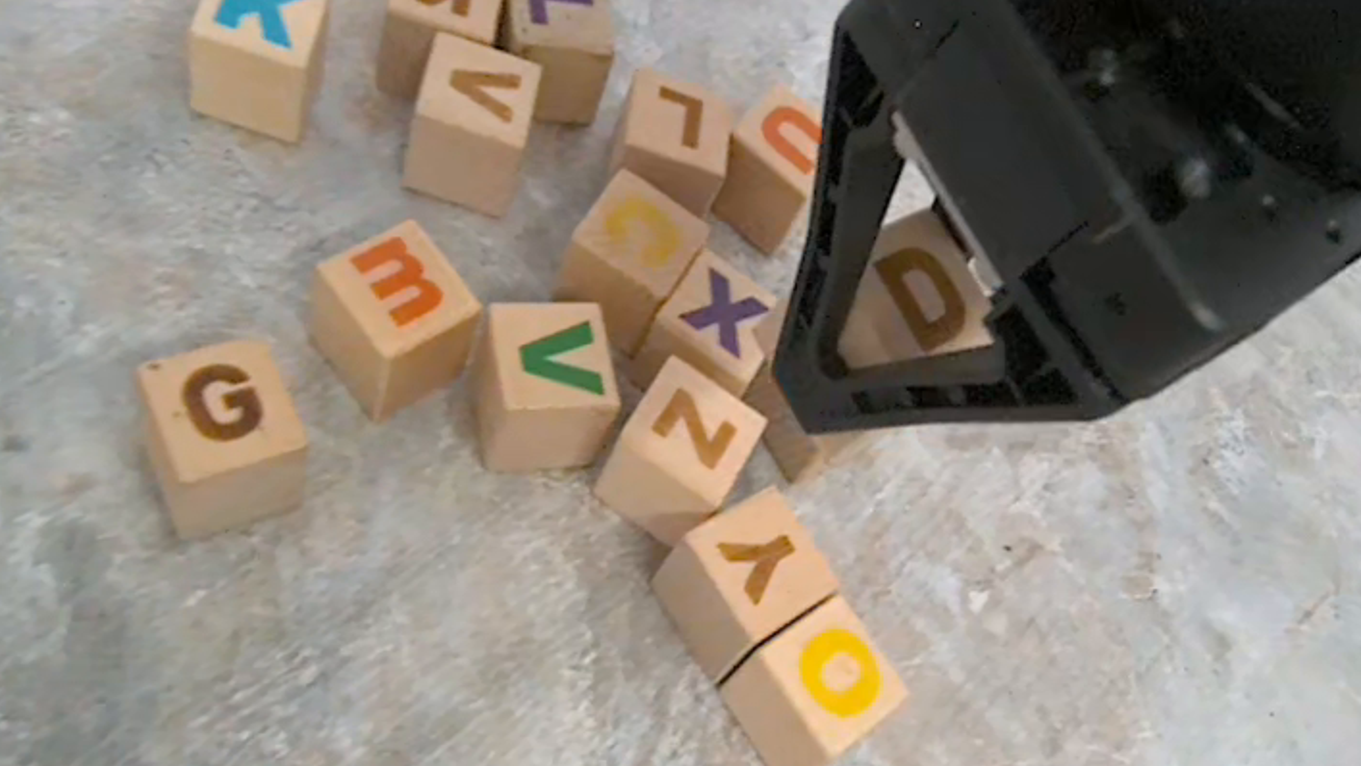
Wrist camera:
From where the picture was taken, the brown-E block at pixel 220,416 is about 29.0 cm away.
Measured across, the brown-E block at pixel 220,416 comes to 3.2 cm.
